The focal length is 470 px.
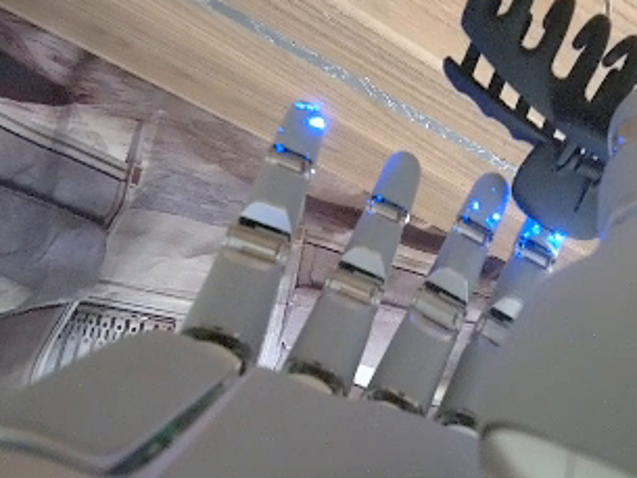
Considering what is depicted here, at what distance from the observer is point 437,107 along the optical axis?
362 millimetres

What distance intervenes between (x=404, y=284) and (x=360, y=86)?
282mm

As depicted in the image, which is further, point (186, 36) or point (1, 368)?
point (1, 368)

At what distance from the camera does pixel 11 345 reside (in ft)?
1.840

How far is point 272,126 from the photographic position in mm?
566

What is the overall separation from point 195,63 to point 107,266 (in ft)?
0.712

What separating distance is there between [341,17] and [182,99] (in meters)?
0.340

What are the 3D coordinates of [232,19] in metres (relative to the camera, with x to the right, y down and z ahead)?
(-0.058, -0.151, 0.394)

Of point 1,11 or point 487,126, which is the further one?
point 1,11

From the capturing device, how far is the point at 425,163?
0.469 metres

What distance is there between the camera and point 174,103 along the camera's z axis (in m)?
0.615

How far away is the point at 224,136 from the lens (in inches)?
24.04

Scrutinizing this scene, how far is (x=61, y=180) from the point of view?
0.602 meters

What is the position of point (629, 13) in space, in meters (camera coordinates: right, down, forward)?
(0.146, -0.099, 0.203)

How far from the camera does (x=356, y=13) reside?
1.017ft

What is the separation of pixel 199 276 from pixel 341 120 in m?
0.228

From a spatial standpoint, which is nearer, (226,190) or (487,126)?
(487,126)

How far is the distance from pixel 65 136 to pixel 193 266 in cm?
19.9

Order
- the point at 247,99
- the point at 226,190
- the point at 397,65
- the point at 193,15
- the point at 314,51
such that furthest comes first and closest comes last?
the point at 226,190
the point at 247,99
the point at 193,15
the point at 314,51
the point at 397,65

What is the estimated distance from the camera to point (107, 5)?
0.479m

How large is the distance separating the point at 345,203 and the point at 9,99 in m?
0.374

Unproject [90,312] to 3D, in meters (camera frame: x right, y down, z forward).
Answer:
(-0.226, 0.074, 0.546)

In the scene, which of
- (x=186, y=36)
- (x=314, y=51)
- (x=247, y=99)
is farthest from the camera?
(x=247, y=99)
